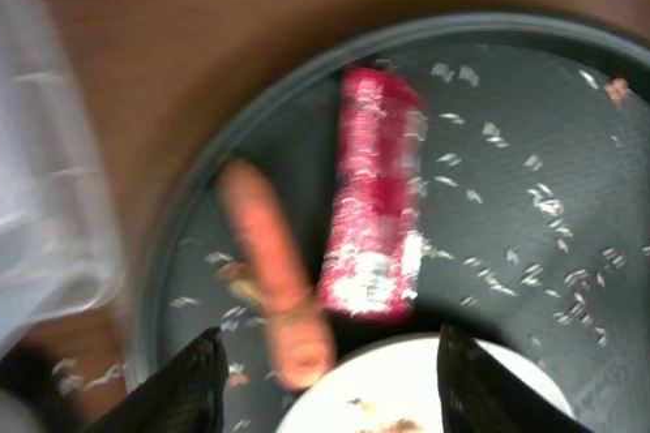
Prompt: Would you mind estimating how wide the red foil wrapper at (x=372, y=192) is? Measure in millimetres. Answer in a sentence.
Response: A grasp on the red foil wrapper at (x=372, y=192) requires a jaw opening of about 40 millimetres.

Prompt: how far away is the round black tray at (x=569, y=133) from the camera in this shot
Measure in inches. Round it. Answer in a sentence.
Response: The camera sees the round black tray at (x=569, y=133) at a depth of 9 inches.

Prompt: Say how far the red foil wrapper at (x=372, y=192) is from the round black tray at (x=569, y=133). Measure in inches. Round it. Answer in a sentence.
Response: The distance separating the red foil wrapper at (x=372, y=192) and the round black tray at (x=569, y=133) is roughly 4 inches.

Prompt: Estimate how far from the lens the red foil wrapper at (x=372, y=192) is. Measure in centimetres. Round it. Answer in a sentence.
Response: In this image, the depth of the red foil wrapper at (x=372, y=192) is roughly 21 centimetres.

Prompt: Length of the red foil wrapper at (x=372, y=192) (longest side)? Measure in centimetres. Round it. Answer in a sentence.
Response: At full length, the red foil wrapper at (x=372, y=192) measures close to 12 centimetres.

